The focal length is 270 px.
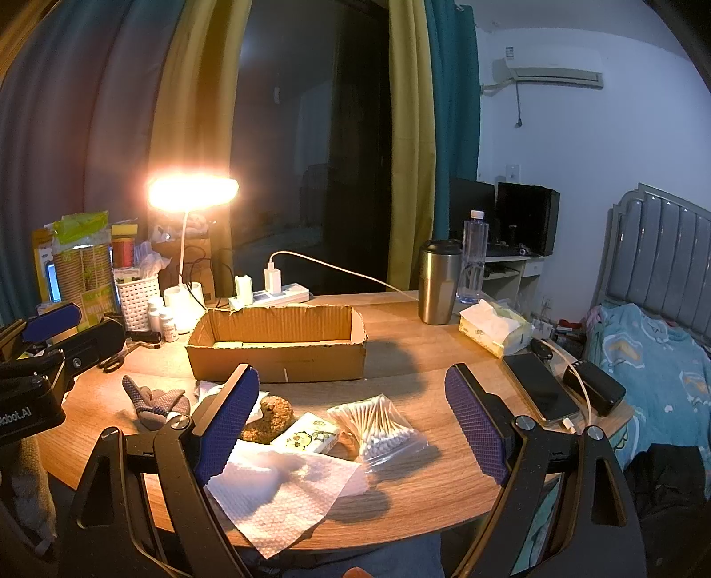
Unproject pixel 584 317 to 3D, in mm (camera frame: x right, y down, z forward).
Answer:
(1730, 197, 1484)

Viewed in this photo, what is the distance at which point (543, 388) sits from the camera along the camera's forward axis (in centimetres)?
31.9

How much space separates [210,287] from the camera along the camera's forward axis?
0.617 m

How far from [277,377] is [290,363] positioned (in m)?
0.035

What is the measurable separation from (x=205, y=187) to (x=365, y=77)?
1152 mm

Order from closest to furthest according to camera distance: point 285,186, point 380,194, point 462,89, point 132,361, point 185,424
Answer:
point 185,424
point 132,361
point 285,186
point 380,194
point 462,89

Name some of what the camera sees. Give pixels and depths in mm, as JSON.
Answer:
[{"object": "empty cardboard box", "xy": [280, 351], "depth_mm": 341}]

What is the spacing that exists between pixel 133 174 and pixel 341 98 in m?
0.947

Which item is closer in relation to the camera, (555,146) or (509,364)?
(509,364)

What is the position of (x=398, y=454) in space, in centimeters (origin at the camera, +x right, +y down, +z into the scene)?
(5.0, 17.4, 25.1)

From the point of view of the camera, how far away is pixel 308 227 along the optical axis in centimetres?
107.8

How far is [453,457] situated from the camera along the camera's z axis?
0.811 feet

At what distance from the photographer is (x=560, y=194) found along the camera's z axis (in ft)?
4.813

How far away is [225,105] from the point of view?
1.796ft

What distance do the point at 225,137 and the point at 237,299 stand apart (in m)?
0.430

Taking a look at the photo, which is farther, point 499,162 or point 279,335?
point 499,162

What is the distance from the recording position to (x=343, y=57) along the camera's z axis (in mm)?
1019

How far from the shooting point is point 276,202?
3.259 feet
